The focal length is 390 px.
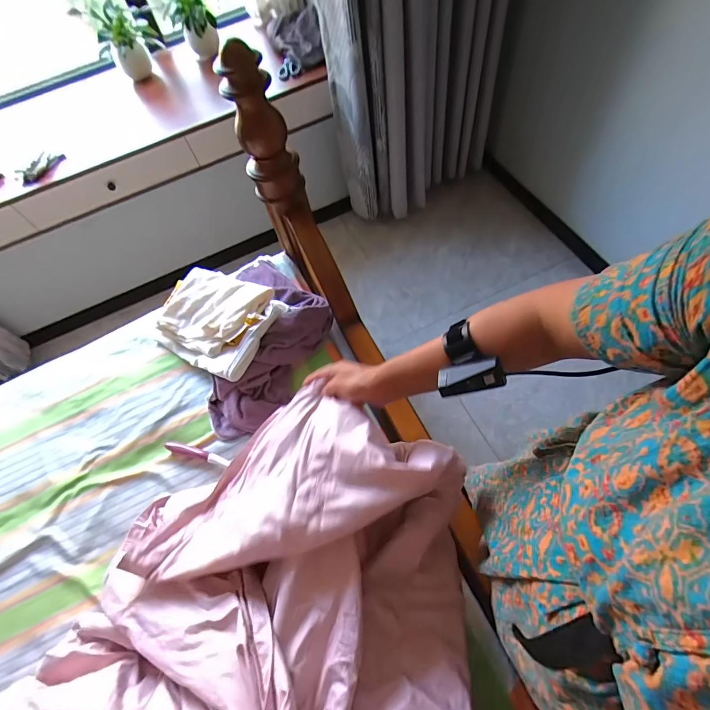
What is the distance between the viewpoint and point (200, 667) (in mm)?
489

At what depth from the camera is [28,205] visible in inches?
53.44

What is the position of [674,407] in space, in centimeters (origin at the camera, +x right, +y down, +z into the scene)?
(21.4, 3.5, 26.0)

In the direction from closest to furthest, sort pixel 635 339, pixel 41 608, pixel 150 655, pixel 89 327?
pixel 635 339 → pixel 150 655 → pixel 41 608 → pixel 89 327

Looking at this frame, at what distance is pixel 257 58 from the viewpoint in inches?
27.14

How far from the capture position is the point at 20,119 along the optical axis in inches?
64.45

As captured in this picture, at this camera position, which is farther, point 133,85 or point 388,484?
point 133,85

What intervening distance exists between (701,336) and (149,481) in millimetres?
907

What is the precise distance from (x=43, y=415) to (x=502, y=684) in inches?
42.84

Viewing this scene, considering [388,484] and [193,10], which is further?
[193,10]

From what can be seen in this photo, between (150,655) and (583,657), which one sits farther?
(150,655)

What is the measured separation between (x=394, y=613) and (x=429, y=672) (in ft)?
0.262

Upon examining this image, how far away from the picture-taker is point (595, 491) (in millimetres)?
266

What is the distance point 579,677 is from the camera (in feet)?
0.930

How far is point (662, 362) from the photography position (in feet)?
0.900

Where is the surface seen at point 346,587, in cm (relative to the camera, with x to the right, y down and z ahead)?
(-1.2, 31.7, 53.0)

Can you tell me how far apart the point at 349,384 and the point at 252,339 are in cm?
33.6

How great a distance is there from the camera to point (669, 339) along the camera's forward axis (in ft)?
0.837

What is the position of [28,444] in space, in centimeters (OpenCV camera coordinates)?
(-75.3, 20.7, 89.5)

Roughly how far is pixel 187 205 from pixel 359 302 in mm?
807

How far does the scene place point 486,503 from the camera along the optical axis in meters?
0.531

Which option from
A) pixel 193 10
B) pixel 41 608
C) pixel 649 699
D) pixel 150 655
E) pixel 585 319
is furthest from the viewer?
pixel 193 10

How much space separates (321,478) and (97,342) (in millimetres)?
808
